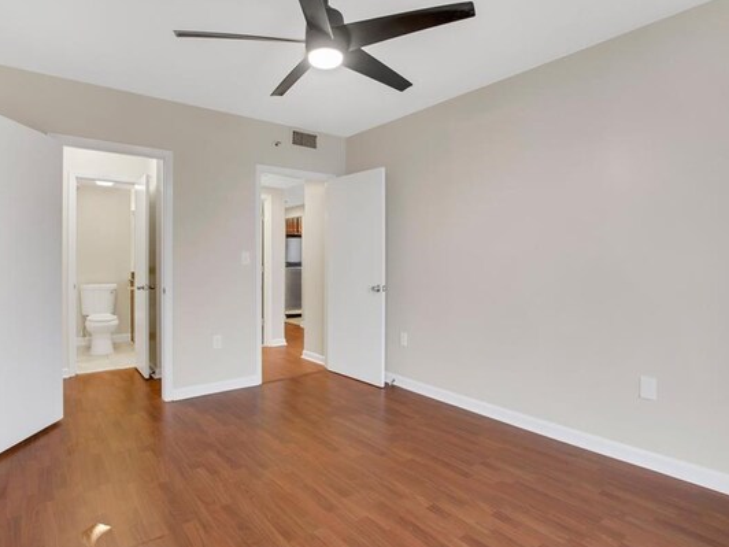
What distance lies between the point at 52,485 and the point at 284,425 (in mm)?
1357

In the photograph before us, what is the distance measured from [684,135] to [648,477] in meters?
1.84

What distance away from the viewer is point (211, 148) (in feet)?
12.2

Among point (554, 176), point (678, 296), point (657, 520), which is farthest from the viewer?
point (554, 176)

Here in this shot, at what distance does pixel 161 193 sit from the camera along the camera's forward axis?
12.6ft

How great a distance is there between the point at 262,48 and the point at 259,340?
2.48 metres

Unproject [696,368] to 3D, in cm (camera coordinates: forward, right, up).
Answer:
(236, 173, -49)

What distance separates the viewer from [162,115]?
135 inches

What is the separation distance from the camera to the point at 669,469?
2.44m

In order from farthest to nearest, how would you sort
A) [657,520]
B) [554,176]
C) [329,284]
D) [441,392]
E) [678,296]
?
[329,284] > [441,392] > [554,176] > [678,296] > [657,520]

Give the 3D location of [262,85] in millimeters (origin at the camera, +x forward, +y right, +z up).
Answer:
(3204, -770, 1408)

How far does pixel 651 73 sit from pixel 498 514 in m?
2.46

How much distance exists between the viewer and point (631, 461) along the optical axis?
2567mm

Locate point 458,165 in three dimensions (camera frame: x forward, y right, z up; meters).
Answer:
(3.52, 0.75, 0.87)

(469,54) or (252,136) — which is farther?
(252,136)

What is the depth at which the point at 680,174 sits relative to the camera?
238cm

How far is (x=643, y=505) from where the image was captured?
2.15 meters

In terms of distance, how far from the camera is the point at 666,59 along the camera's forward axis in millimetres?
2413

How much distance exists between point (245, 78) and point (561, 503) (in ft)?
10.6

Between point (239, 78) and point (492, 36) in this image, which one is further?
point (239, 78)

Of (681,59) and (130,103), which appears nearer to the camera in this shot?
(681,59)

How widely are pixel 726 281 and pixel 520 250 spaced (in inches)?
44.6

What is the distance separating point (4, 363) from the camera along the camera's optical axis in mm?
2490
